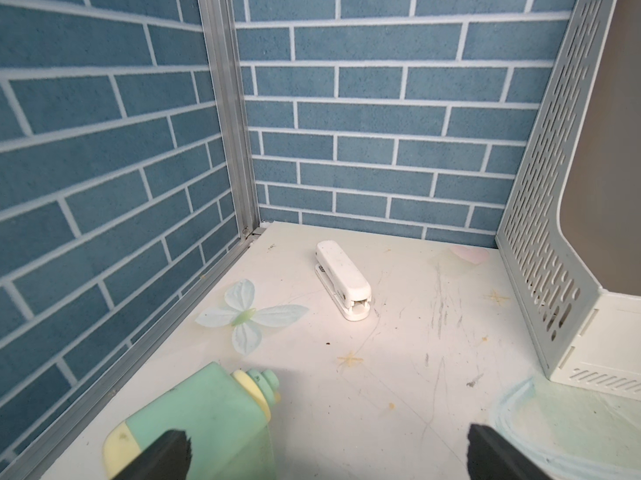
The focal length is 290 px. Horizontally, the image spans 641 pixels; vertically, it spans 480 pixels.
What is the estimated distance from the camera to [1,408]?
0.24 metres

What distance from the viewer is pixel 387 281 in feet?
1.22

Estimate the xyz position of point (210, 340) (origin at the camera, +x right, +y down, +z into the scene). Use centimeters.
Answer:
(-11.0, 9.6, 29.1)

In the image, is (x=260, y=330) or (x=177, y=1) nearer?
(x=260, y=330)

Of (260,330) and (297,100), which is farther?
(297,100)

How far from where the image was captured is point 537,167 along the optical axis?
1.177 feet

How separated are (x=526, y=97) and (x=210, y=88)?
42.6 centimetres

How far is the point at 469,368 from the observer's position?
25.6 cm

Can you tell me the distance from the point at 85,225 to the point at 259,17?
13.32 inches

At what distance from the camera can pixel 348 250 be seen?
1.444ft

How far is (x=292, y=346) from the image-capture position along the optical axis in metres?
0.28

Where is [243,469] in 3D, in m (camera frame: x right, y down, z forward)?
(-0.042, 0.118, 0.151)

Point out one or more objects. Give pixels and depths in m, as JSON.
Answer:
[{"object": "white stapler", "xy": [343, 279], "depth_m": 0.314}]

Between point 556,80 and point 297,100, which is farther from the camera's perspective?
point 297,100

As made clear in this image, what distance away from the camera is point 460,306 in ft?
1.08

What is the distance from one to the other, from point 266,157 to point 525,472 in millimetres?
509

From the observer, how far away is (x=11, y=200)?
24.1cm

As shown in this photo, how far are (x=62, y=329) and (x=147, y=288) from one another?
9.5cm
